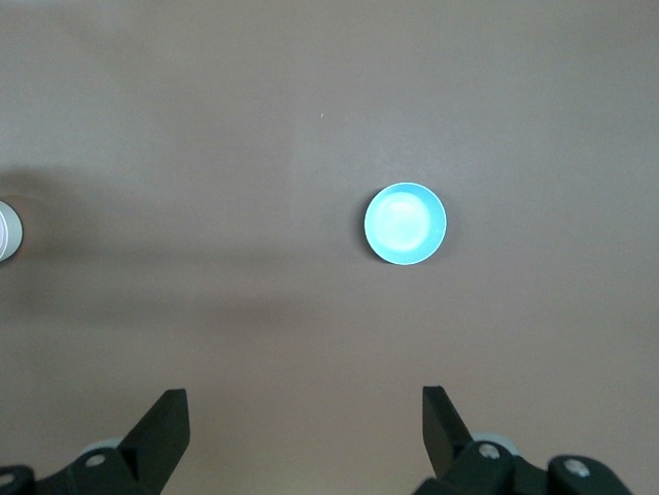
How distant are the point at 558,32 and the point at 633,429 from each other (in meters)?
0.663

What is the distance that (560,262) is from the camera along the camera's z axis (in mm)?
638

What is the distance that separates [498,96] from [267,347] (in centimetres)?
53.6

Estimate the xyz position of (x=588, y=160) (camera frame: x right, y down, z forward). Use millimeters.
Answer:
(403, -139, 620)

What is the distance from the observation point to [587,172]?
62.2cm

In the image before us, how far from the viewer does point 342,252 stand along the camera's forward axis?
0.632 metres

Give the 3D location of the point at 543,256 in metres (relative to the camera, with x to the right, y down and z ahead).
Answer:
(0.339, 0.011, 0.637)

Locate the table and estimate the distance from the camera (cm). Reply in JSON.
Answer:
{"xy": [206, 124], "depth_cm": 60.6}

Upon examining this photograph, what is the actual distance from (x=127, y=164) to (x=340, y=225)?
343mm

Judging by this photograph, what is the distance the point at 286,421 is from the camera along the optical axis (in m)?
0.664

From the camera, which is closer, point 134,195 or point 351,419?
point 134,195

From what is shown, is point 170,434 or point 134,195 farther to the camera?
point 134,195

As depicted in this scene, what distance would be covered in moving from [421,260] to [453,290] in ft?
0.288

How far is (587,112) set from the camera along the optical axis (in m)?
0.612

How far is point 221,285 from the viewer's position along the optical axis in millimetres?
636

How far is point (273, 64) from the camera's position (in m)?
0.597

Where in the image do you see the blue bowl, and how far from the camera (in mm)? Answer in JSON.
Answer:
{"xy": [407, 223], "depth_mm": 625}

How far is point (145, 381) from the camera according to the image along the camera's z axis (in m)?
0.652
